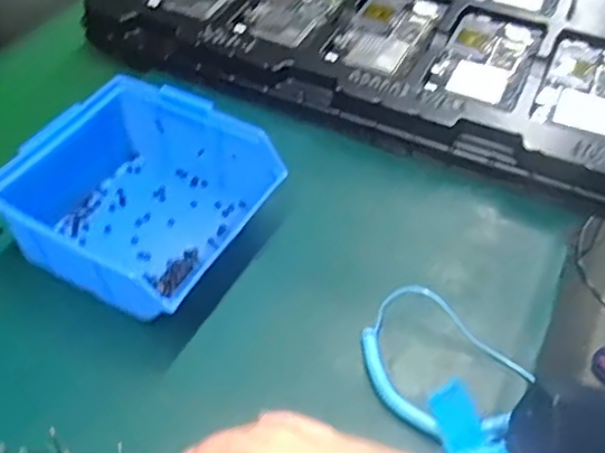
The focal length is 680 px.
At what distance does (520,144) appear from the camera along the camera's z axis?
462 millimetres

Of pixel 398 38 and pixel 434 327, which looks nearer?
pixel 434 327

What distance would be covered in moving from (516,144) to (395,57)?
0.409 feet

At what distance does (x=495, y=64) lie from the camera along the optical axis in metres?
0.53

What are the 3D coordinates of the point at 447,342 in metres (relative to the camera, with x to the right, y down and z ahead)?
(0.087, 0.069, 0.408)

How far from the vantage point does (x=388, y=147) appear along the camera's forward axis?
48.7cm

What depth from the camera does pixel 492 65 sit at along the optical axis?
1.730ft

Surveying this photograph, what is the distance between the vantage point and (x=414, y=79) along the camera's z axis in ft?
1.67

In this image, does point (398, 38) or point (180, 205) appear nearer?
point (180, 205)

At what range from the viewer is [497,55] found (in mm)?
536

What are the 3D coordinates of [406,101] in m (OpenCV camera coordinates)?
(0.077, -0.093, 0.492)

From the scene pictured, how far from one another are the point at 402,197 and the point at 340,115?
0.259 ft

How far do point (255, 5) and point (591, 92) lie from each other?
285 millimetres

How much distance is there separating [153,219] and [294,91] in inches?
5.86

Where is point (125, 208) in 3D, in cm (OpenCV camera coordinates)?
(-11.7, -1.3, 46.1)

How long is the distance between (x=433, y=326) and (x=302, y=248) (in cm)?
10.0

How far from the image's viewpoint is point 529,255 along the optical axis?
0.44 meters

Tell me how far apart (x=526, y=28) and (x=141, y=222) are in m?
0.35

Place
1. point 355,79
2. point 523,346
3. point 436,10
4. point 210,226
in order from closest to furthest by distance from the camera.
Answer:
1. point 523,346
2. point 210,226
3. point 355,79
4. point 436,10

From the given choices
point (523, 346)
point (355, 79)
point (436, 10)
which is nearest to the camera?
point (523, 346)

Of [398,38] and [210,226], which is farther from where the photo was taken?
[398,38]

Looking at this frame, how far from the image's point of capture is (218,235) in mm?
450

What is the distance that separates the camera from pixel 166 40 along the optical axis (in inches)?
21.14
